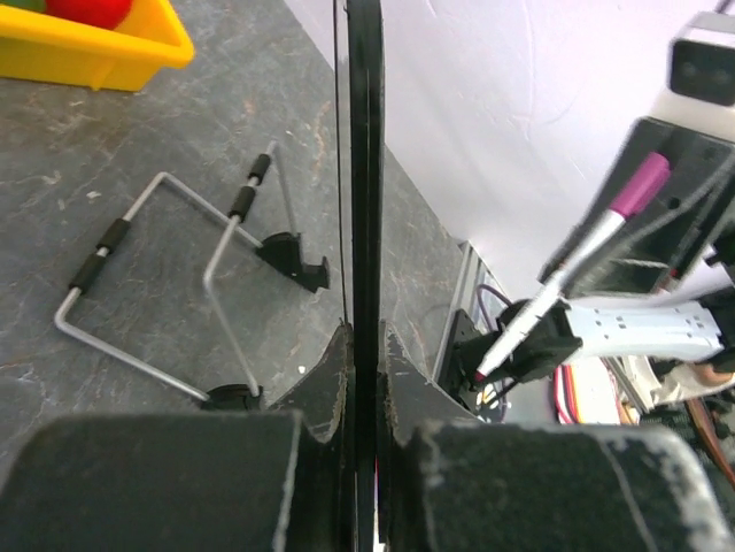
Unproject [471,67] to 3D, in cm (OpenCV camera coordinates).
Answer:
(14.7, -31.9, 68.2)

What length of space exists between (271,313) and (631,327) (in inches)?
16.17

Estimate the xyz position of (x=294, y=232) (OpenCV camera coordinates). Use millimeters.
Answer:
(-73, -40, 413)

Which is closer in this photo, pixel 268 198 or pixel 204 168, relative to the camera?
pixel 204 168

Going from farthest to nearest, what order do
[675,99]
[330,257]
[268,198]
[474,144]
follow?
1. [474,144]
2. [330,257]
3. [268,198]
4. [675,99]

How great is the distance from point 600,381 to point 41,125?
3.667ft

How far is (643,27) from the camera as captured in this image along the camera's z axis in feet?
1.97

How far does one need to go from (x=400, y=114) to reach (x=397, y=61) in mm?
80

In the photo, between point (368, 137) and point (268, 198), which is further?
point (268, 198)

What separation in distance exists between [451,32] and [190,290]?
0.56m

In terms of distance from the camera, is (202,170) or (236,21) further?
(236,21)

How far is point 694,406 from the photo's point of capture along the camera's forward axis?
10.126 ft

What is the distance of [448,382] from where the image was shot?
0.55 m

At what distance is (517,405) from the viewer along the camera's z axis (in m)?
0.70

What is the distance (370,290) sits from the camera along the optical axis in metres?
0.10

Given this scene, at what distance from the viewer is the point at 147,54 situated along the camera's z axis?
12.33 inches

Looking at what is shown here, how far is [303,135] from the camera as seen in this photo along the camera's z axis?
0.55 m

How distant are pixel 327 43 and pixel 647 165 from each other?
23.19 inches

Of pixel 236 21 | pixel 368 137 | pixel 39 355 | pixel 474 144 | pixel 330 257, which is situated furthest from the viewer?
pixel 474 144

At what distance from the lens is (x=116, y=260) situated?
0.29m

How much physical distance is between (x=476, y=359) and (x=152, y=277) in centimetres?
39.0

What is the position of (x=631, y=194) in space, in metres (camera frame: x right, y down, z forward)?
(0.150, -0.048, 0.261)

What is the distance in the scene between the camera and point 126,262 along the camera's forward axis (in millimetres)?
300
